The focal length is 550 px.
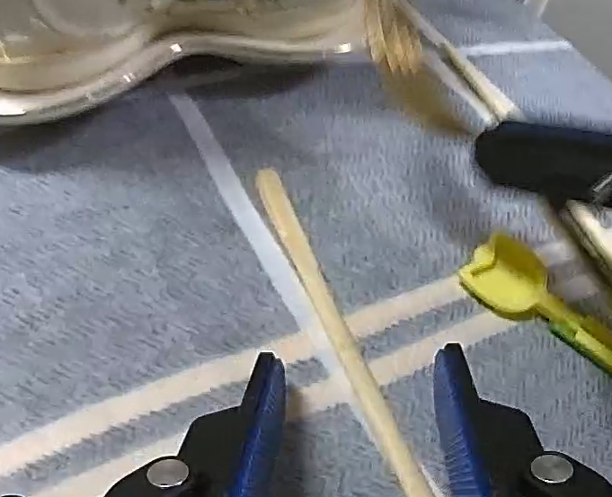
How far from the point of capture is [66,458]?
4.62 inches

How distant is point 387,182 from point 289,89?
5.7cm

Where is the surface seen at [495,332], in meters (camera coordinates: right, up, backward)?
(0.055, -0.025, -0.154)

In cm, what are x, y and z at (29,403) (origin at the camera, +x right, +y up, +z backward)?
(-7.0, -3.9, -12.3)

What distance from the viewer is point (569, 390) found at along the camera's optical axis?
0.144m

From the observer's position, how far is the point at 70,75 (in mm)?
159

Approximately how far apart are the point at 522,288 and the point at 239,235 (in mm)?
87

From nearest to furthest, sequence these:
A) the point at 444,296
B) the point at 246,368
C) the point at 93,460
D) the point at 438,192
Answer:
the point at 93,460 → the point at 246,368 → the point at 444,296 → the point at 438,192

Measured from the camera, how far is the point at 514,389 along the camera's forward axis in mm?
143

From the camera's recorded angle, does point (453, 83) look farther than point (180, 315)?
Yes

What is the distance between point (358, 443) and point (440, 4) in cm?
23.2

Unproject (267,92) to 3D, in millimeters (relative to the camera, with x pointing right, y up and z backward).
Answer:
(-15, 59, -205)

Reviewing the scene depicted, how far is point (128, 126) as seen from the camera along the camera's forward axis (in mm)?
184

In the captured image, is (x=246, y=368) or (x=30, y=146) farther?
(x=30, y=146)

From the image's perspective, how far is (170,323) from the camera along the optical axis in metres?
0.143

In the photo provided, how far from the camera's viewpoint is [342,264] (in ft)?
0.532

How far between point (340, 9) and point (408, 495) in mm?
158

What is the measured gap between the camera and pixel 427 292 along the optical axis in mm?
160

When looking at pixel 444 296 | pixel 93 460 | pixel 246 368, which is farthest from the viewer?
pixel 444 296

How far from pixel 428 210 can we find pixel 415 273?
0.027 m

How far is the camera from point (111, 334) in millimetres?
139

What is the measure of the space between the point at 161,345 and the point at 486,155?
9.9cm
